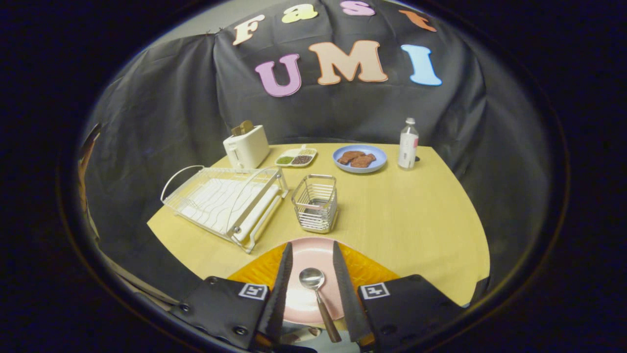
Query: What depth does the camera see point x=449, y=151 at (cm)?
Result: 64.3 centimeters
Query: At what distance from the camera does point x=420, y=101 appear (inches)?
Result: 22.0 inches
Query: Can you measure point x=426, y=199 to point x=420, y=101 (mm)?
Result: 575 millimeters
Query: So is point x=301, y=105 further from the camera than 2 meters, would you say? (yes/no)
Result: no
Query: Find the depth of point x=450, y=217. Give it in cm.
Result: 29.7 centimeters
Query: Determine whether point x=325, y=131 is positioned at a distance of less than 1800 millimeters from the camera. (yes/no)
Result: yes
